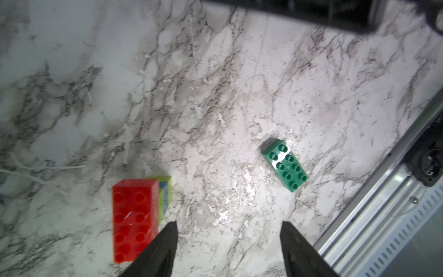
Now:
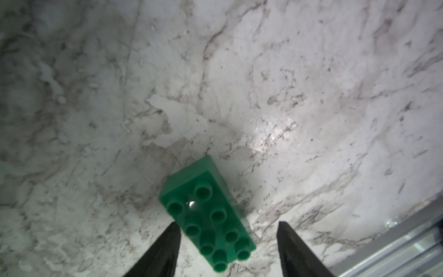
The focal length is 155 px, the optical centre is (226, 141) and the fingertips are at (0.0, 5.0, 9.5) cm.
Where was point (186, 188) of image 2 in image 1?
[276, 149]
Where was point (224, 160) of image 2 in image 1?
[285, 140]
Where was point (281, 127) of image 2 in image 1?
[306, 122]
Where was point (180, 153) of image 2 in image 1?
[266, 140]
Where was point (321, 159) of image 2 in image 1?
[327, 133]
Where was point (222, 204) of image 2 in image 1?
[291, 154]
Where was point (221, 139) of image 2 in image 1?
[282, 131]
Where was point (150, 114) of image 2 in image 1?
[254, 125]
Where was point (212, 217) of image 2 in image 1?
[289, 160]
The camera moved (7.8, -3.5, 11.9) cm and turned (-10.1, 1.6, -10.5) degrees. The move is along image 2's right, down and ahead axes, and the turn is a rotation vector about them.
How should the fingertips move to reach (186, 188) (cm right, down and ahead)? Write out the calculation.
Same point in image 1: (276, 149)
Lens distortion: small
Corrected for the turn = (276, 149) rotated by (10.1, -1.6, 10.5) degrees = (272, 130)
Disparity in x = 272 - 186 = 86 px
Pixels from centre = 272 - 226 = 46 px
Depth = (focal length * move right - pixels from centre * move ahead) / disparity = (155 * 7.8 - 46 * 11.9) / 86 = (1209 - 547.4) / 86 = 661.6 / 86 = 7.7 cm
Right of the camera = (x - centre x) * depth / focal length = (186 - 226) * 7.7 / 155 = -2.0 cm
Down from the camera = (y - centre y) * depth / focal length = (188 - 141) * 7.7 / 155 = 2.3 cm
From the fingertips = (right, down, depth) - fingertips = (-2.0, 2.3, 7.7) - (0.0, 5.0, 9.5) = (-2.0, -2.7, -1.8) cm
Between the fingers? no
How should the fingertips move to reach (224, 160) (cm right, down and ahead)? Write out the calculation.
Same point in image 1: (285, 140)
Lens distortion: small
Corrected for the turn = (285, 140) rotated by (10.1, -1.6, 10.5) degrees = (282, 123)
Disparity in x = 282 - 224 = 58 px
Pixels from centre = 282 - 226 = 56 px
Depth = (focal length * move right - pixels from centre * move ahead) / disparity = (155 * 7.8 - 56 * 11.9) / 58 = (1209 - 666.4) / 58 = 542.6 / 58 = 9.4 cm
Right of the camera = (x - centre x) * depth / focal length = (224 - 226) * 9.4 / 155 = -0.1 cm
Down from the camera = (y - centre y) * depth / focal length = (160 - 141) * 9.4 / 155 = 1.2 cm
From the fingertips = (right, down, depth) - fingertips = (-0.1, 1.2, 9.4) - (0.0, 5.0, 9.5) = (-0.1, -3.8, -0.1) cm
Between the fingers? no
